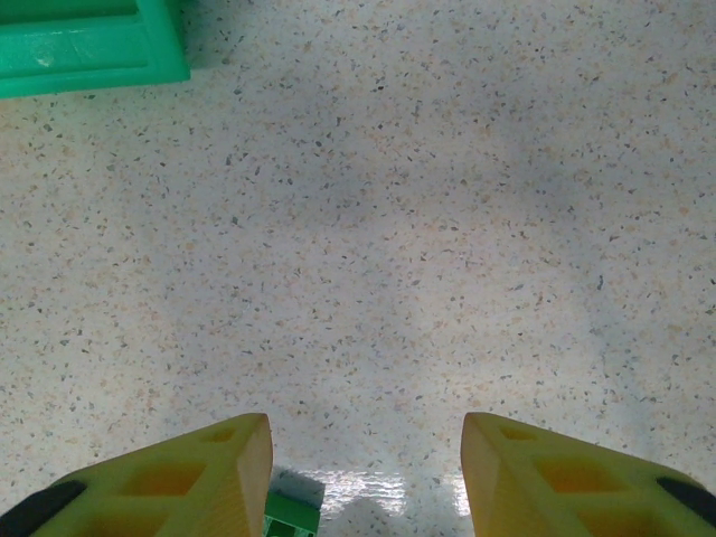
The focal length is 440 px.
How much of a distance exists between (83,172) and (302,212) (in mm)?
118

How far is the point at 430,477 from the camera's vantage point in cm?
22.5

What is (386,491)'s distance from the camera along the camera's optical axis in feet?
0.74

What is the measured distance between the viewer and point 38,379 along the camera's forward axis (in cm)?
22.8

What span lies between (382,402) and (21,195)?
0.718 feet

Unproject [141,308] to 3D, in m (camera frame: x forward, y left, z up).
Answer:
(0.228, 0.114, -0.018)

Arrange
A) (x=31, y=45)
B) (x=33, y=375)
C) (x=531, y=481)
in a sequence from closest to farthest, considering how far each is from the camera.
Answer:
(x=531, y=481), (x=31, y=45), (x=33, y=375)

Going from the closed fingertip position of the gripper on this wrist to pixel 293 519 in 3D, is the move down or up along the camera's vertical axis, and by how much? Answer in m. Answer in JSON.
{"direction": "down", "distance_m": 0.083}

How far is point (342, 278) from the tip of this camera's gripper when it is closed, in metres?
0.14

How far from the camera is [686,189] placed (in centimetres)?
22.5

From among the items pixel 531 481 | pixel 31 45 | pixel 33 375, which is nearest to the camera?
pixel 531 481

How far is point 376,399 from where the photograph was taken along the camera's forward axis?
22.6 centimetres

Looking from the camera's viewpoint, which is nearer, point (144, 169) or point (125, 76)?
point (125, 76)

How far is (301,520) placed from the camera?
0.686 feet

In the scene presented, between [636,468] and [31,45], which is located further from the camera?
[31,45]

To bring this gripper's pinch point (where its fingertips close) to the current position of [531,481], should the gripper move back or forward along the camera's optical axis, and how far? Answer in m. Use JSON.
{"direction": "back", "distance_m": 0.030}

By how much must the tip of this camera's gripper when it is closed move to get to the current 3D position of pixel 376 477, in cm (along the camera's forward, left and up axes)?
(13.2, -0.7, -7.1)

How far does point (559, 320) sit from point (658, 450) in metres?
0.08

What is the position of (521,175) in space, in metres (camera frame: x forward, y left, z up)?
(0.226, -0.084, 0.051)

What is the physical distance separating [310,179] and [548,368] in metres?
0.16

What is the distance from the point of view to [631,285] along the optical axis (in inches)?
8.86

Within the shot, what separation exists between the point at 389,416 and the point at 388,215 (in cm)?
10.4

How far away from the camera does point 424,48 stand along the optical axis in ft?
0.75

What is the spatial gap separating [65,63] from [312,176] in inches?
4.73

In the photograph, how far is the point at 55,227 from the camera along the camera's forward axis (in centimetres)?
22.9

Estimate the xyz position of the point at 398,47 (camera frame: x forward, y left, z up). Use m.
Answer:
(0.228, -0.020, 0.118)

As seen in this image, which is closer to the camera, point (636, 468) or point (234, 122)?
point (636, 468)
